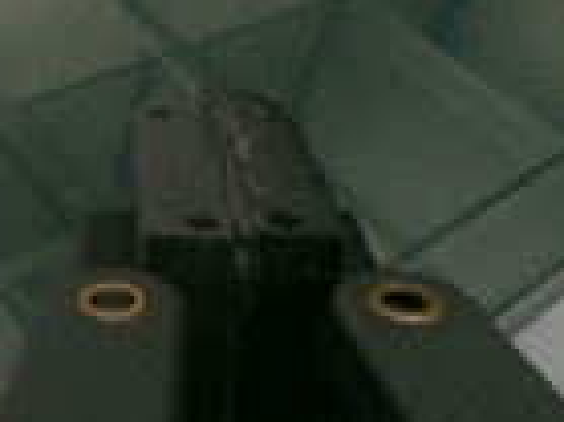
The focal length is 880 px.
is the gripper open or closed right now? it's closed, with the two fingers pressed together.
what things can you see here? a dark gripper, clear greenish panels or compartments
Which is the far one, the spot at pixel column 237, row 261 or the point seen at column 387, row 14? the point seen at column 387, row 14
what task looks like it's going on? it's not clear, but the robot seems to be reaching toward some see-through greenish compartments.
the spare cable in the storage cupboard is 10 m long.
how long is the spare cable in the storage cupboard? the spare cable is 10 m long.
